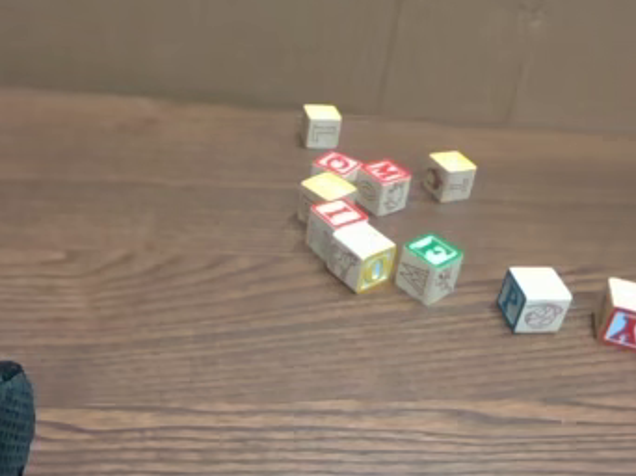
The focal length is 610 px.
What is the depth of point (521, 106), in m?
0.66
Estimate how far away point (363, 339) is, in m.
0.35
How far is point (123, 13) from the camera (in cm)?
56.9
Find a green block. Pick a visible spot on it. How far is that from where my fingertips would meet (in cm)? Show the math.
Where the fingertips would meet: at (334, 397), depth ≈ 9.5 cm
Green block: at (430, 266), depth ≈ 37.2 cm
Ahead = object depth - fingertip depth = 37.2 - 9.5 = 27.7 cm
Right of the fingertips ≈ 5.7 cm
Down from the fingertips ≈ 1.7 cm
Total distance = √(ahead² + right² + down²) = √(27.7² + 5.7² + 1.7²) = 28.3 cm
